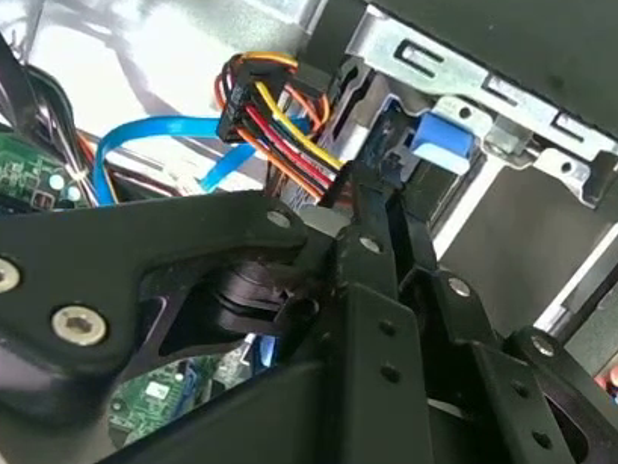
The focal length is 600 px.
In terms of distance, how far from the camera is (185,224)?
3.80 inches

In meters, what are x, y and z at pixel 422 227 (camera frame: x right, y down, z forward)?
(0.027, -0.001, 0.142)

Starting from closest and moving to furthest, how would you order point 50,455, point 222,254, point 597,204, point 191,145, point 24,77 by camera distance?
point 50,455, point 222,254, point 597,204, point 24,77, point 191,145

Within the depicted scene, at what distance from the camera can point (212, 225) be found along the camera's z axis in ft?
0.327

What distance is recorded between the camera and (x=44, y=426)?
0.069 metres

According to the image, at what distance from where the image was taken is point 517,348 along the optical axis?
11.4cm

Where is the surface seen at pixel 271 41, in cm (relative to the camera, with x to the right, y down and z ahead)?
(-1.9, -9.7, 30.7)

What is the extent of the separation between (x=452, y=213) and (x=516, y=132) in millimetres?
30

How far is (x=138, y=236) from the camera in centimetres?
8.9

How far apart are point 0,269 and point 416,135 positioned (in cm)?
12.0

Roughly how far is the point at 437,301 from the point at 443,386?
0.017 metres

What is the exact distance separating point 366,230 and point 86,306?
0.064m

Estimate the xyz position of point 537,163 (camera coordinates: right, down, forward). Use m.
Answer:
(0.066, -0.020, 0.171)

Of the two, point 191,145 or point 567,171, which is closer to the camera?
point 567,171

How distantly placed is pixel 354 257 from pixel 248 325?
0.078ft

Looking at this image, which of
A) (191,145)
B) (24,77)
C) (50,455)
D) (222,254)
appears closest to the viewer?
(50,455)

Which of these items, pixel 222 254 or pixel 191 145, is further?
pixel 191 145

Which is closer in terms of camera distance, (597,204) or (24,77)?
(597,204)

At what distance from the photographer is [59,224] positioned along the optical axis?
0.275ft

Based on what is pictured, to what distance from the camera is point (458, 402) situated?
0.098 m

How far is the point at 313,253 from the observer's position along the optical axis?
0.381ft

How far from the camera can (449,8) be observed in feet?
0.450

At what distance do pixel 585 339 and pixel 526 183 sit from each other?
0.100m
